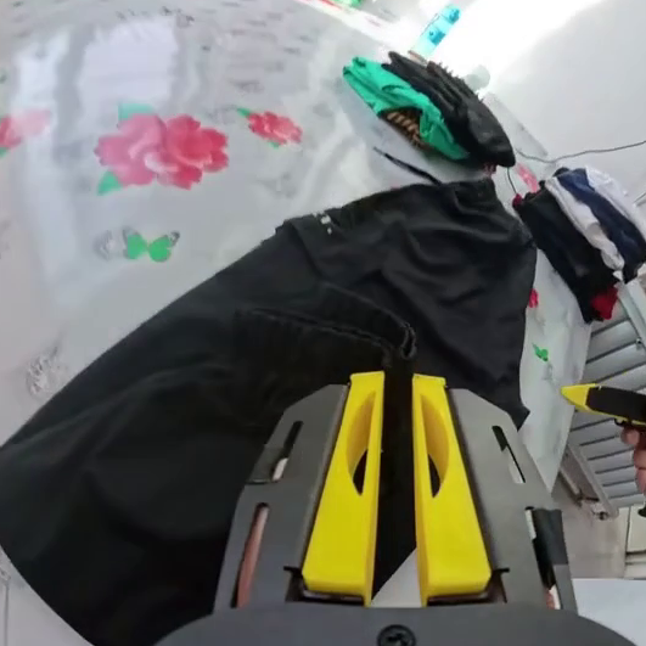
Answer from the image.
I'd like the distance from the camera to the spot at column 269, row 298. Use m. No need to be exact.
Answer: 0.31 m.
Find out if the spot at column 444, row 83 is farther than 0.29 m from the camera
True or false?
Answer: true
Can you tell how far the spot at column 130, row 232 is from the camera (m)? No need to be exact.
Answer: 0.31 m.
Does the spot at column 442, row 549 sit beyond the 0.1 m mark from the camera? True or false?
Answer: false
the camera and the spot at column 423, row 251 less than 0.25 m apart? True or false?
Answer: false
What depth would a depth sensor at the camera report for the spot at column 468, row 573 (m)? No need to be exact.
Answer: 0.05 m, roughly.
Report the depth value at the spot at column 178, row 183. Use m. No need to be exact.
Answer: It's about 0.36 m away.
